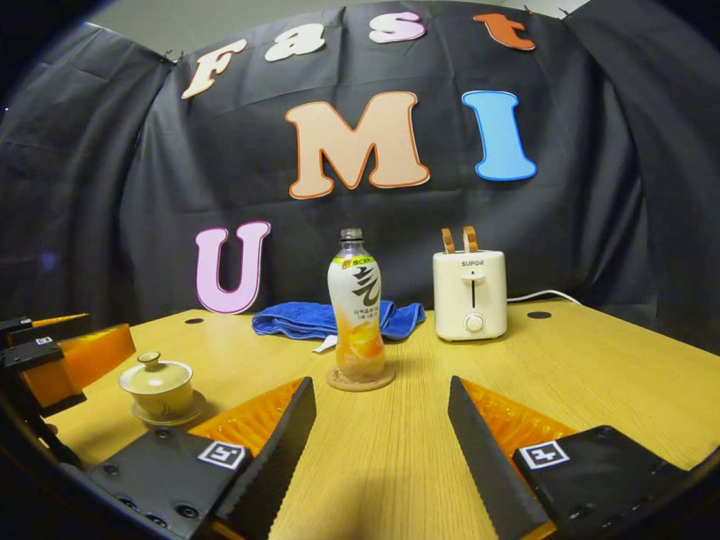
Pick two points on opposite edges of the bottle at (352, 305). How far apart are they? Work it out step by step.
Physical span ≈ 5.5 cm
Opposite edges: (332, 306), (378, 304)
Span in pixels = √((378 - 332)² + (306 - 304)²) = 46 px
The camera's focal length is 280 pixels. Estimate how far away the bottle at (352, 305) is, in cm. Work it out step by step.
Depth = focal length × physical span / span in pixels = 280 × 5.5 / 46 = 33.5 cm
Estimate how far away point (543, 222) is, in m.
0.636
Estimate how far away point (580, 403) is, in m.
0.213
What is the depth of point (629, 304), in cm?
58.1
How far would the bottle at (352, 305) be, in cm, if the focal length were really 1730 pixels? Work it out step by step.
Depth = focal length × physical span / span in pixels = 1730 × 5.5 / 46 = 206.8 cm
